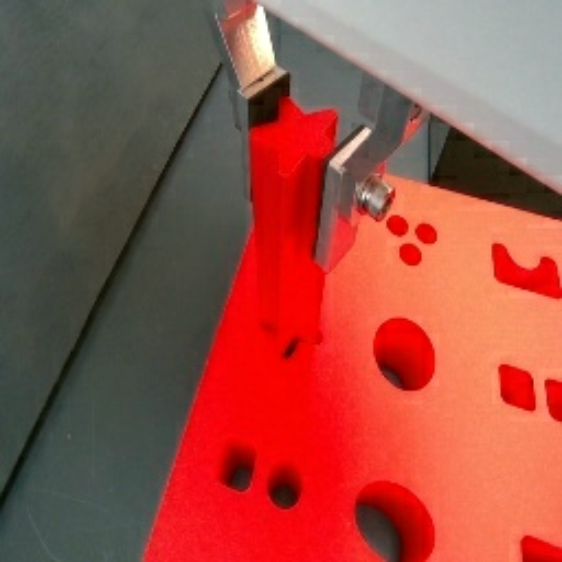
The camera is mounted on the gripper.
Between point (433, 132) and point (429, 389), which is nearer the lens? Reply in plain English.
Point (429, 389) is closer.
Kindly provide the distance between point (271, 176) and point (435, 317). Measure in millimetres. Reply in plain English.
That's roughly 137 millimetres.
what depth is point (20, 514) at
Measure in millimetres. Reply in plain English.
Its depth is about 205 millimetres.
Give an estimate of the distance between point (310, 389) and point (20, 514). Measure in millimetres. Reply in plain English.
Looks like 183 millimetres.
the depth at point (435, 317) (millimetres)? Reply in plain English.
I'd say 208 millimetres.
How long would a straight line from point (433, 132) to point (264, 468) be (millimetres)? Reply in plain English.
294 millimetres or so.
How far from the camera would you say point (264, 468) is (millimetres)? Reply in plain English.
Around 170 millimetres.
